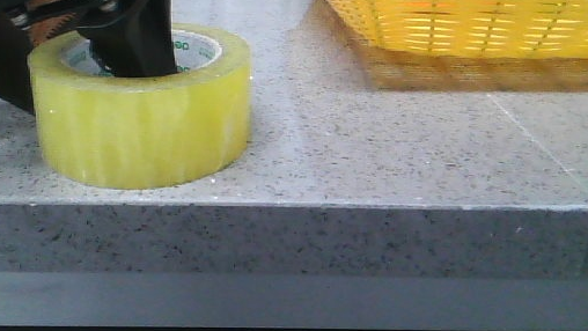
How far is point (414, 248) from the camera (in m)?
0.258
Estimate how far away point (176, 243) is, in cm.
26.0
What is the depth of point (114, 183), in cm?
25.8
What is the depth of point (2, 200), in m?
0.254
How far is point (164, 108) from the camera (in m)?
0.247
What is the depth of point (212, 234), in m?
0.257
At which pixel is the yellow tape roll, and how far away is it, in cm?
(95, 126), 24.8 cm
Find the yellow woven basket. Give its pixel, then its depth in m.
(401, 7), 0.342 m
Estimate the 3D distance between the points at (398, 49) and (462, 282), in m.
0.149
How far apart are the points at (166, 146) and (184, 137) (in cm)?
0.9
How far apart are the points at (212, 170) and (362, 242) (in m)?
0.076
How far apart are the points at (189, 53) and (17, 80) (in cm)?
9.6
